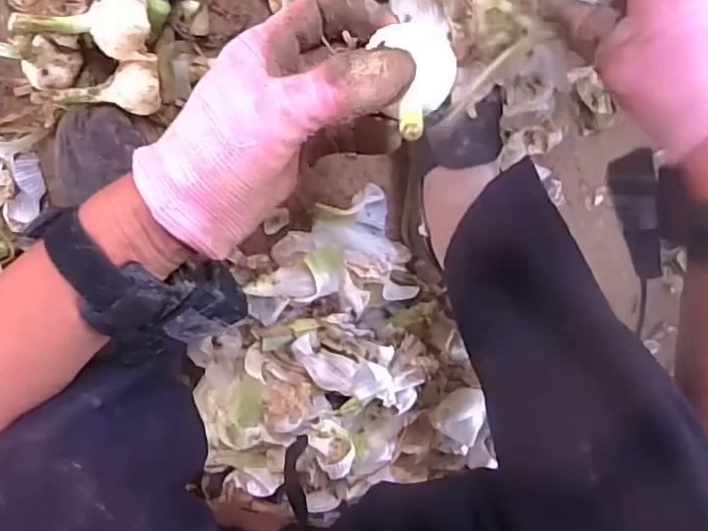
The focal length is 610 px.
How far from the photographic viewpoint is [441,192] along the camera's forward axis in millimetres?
441

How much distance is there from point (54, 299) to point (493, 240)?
24.1cm

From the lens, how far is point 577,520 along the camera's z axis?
0.230m

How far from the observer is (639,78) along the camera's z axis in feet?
0.876

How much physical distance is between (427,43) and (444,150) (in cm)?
17.8

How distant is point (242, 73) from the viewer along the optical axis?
235 mm

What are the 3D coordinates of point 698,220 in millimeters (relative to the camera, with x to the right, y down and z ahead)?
(183, -11, 283)

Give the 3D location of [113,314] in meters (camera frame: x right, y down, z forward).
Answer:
(-0.102, 0.024, 0.248)

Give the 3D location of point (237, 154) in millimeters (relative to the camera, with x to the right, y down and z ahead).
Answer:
(-44, -42, 226)

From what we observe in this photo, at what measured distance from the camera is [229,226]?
25.4 cm

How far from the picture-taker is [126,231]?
0.780 ft

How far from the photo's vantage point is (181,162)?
0.229 metres

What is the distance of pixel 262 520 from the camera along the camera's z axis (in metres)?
0.439

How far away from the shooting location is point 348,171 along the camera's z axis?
0.490 m
